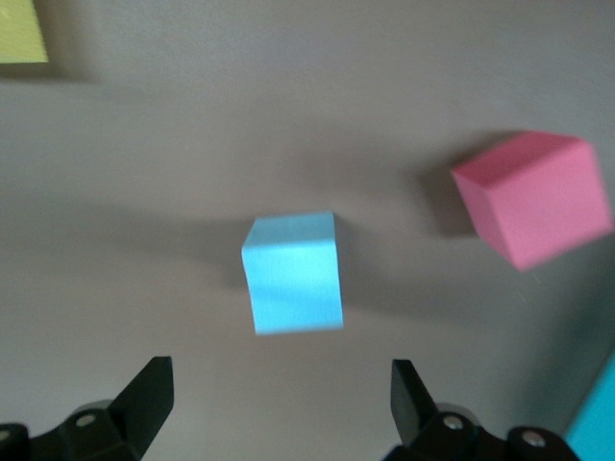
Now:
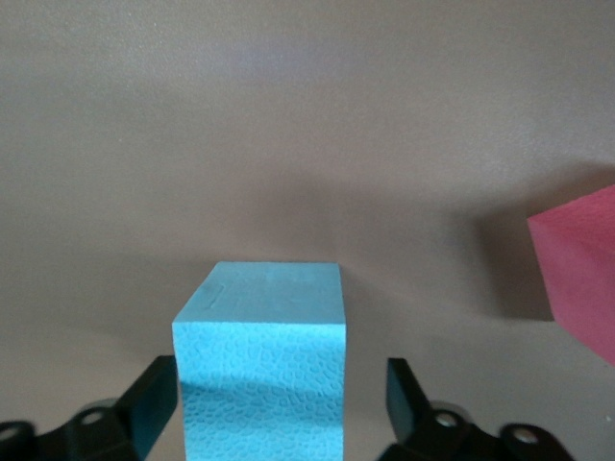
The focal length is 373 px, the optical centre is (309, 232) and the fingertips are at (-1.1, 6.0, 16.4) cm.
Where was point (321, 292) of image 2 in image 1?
[322, 229]
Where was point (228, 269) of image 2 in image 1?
[263, 222]
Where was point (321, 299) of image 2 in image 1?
[322, 233]
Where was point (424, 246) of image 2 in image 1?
[387, 195]
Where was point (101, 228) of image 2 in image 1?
[178, 202]
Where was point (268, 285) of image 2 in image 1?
[290, 229]
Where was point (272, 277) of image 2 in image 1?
[291, 224]
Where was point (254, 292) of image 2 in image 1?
[282, 232]
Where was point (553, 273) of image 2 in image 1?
[473, 207]
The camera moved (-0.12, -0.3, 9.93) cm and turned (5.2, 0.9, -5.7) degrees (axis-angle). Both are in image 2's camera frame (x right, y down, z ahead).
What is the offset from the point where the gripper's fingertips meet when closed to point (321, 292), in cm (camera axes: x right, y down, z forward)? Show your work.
Match in image 1: (322, 229)
Lens distortion: small
Without the rotation = (322, 229) rotated by (-5.2, -0.9, 5.7) degrees = (315, 264)
Shift in y = 264 - 292 = -28 px
Pixels from centre = 264 - 232 = 32 px
Depth = (focal length · move down - pixels from centre · move ahead) / shift = (373 · (-0.3) - 32 · 9.93) / (-28) = (-111.9 - 317.76) / (-28) = -429.66 / (-28) = 15.3 cm
Right of the camera = (x - centre x) · depth / focal length = (321 - 309) · 15.3 / 373 = 0.5 cm
Down from the camera = (y - centre y) · depth / focal length = (292 - 232) · 15.3 / 373 = 2.5 cm
Offset = (right, down, depth) - fingertips = (0.5, 2.5, 15.3) - (-1.1, 6.0, 16.4) = (1.6, -3.5, -1.1) cm
If I closed now, would that point be between the fingertips? no
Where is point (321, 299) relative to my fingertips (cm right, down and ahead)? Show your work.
Match in image 1: (322, 233)
Lens distortion: small
Without the rotation = (322, 233) rotated by (-5.2, -0.9, 5.7) degrees = (314, 268)
Shift in y = 268 - 299 = -31 px
Pixels from centre = 268 - 232 = 36 px
Depth = (focal length · move down - pixels from centre · move ahead) / shift = (373 · (-0.3) - 36 · 9.93) / (-31) = (-111.9 - 357.48) / (-31) = -469.38 / (-31) = 15.1 cm
Right of the camera = (x - centre x) · depth / focal length = (321 - 309) · 15.1 / 373 = 0.5 cm
Down from the camera = (y - centre y) · depth / focal length = (299 - 232) · 15.1 / 373 = 2.7 cm
Offset = (right, down, depth) - fingertips = (0.5, 2.7, 15.1) - (-1.1, 6.0, 16.4) = (1.6, -3.3, -1.3) cm
If I closed now, would that point be between the fingertips? no
